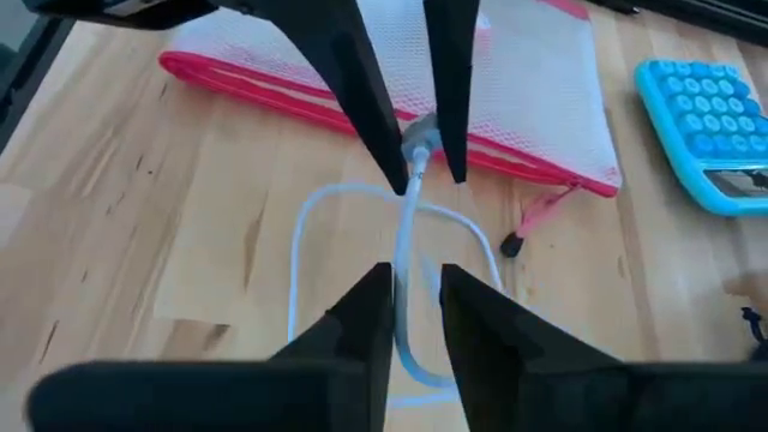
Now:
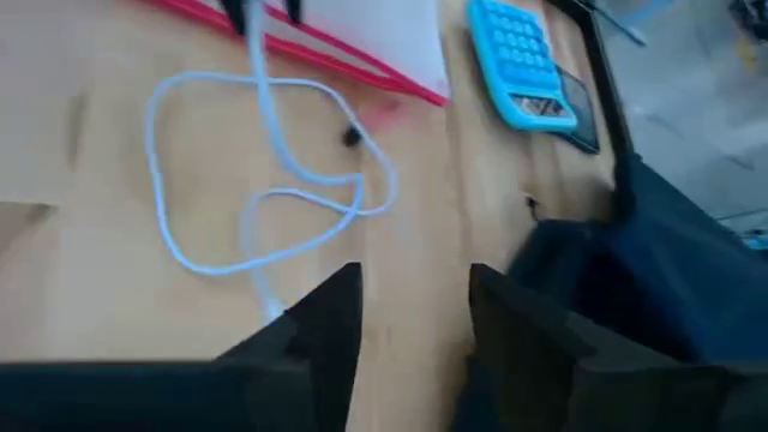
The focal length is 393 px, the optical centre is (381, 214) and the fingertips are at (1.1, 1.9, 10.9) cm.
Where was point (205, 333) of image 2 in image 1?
out of view
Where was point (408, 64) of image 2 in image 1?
[570, 154]
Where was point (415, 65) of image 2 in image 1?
[577, 155]
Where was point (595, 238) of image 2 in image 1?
out of view
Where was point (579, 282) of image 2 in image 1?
out of view
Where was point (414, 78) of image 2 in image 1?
[577, 170]
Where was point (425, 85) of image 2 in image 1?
[590, 176]
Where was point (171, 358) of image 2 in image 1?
out of view
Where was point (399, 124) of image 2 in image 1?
[561, 218]
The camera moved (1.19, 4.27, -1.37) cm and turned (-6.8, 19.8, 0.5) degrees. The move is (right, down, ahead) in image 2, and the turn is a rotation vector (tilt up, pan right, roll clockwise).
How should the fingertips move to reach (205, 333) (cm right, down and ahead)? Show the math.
In image 1: out of view, so can't triangulate
Depth by eye ≈ 20.8 cm
Right of the camera = (x − centre x) × depth / focal length = (205 − 381) × 20.8 / 393 = -9.3 cm
Down from the camera = (y − centre y) × depth / focal length = (333 − 214) × 20.8 / 393 = 6.3 cm
Offset = (right, down, depth) − fingertips = (-9.3, 6.3, 20.8) − (1.1, 1.9, 10.9) = (-10.4, 4.4, 9.9) cm
Is that point where the fingertips would close? no
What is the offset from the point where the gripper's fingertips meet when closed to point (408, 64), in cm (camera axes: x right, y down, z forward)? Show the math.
In image 1: (570, 154)
Lens distortion: small
With the camera's turn undone = (570, 154) rotated by (6.8, -19.8, -0.5) degrees = (423, 112)
Disparity in y = 112 − 64 = 48 px
Pixels from centre = 112 − 214 = -102 px
Depth = (focal length × move down − pixels from centre × move ahead) / disparity = (393 × 4.27 − (-102) × (-1.37)) / 48 = (1678.11 − 139.74) / 48 = 1538.37 / 48 = 32.0 cm
Right of the camera = (x − centre x) × depth / focal length = (408 − 381) × 32.0 / 393 = 2.2 cm
Down from the camera = (y − centre y) × depth / focal length = (64 − 214) × 32.0 / 393 = -12.2 cm
Offset = (right, down, depth) − fingertips = (2.2, -12.2, 32.0) − (1.1, 1.9, 10.9) = (1.1, -14.1, 21.1) cm
Is that point where the fingertips would close? no
